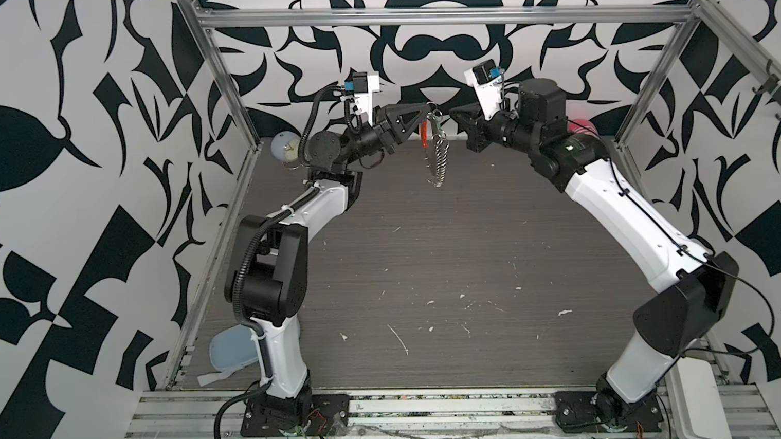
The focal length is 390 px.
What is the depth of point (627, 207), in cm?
51.2
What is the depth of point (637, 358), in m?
0.58
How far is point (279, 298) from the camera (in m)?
0.51
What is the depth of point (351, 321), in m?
0.88
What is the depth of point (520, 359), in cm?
83.0
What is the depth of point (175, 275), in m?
0.91
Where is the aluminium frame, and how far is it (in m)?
(205, 19), 0.956 m
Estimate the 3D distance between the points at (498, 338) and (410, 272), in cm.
25.0
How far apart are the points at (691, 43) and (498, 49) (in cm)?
48.6
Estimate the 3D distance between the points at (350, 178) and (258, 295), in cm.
27.8
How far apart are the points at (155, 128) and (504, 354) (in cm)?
88.9
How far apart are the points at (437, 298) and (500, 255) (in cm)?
19.5
